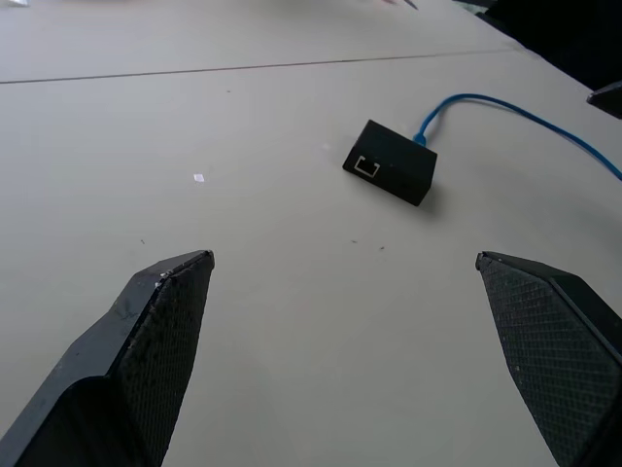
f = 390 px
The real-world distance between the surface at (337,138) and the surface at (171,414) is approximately 22.5 cm.
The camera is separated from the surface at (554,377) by 7.0 cm.
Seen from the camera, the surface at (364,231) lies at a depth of 21.4 cm.
